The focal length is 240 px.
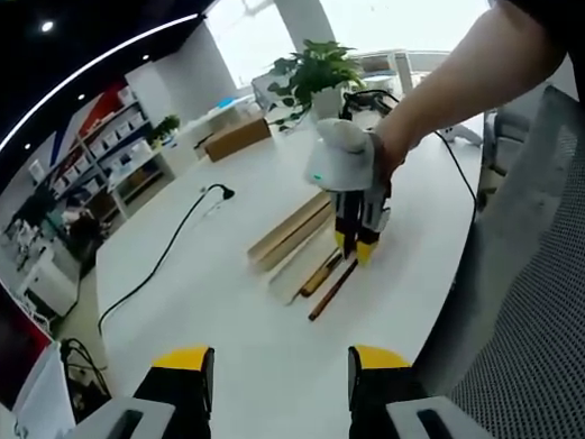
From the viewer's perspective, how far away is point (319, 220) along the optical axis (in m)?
0.443

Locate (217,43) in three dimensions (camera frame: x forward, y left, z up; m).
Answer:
(3.309, 1.352, 3.261)

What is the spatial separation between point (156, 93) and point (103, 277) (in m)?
5.111

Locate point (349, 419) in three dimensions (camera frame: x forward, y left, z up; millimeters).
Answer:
(183, -63, -213)

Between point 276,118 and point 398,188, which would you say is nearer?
point 398,188

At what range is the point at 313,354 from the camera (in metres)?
0.261

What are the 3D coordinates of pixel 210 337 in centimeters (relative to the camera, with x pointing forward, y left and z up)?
(32.8, 13.1, -18.5)

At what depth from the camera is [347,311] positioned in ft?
0.958

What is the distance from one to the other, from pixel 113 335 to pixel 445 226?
0.730m

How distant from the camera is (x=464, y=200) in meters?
0.358

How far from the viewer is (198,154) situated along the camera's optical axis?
10.058ft

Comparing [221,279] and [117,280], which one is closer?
[221,279]

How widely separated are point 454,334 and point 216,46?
16.048 feet

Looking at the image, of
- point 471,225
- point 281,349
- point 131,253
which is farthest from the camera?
point 131,253

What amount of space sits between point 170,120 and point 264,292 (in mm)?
3468

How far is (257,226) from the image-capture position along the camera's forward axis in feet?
1.699

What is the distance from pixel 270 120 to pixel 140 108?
475.7 cm

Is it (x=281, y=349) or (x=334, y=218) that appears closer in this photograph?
(x=281, y=349)

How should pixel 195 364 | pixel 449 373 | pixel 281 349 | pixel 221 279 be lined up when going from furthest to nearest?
pixel 221 279
pixel 281 349
pixel 449 373
pixel 195 364

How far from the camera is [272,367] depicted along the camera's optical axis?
0.860ft

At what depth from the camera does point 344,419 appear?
185 millimetres

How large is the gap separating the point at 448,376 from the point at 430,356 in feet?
0.119

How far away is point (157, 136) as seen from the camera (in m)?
2.984
